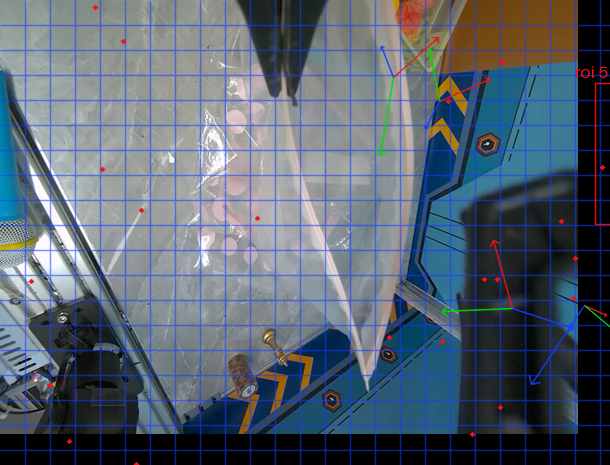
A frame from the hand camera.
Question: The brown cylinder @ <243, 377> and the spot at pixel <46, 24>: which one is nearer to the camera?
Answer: the spot at pixel <46, 24>

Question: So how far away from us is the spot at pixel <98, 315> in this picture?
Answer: 0.326 m

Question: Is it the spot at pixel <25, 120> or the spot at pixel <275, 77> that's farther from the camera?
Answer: the spot at pixel <25, 120>

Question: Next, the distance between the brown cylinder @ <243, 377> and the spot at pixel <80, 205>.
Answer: 0.389 m

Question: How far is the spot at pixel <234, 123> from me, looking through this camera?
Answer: 0.349 m

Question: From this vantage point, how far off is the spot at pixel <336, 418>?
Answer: 0.540 m

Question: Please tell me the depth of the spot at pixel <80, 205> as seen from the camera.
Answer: 0.284 m

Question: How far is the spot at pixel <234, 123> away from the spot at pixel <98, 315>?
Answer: 0.317 m

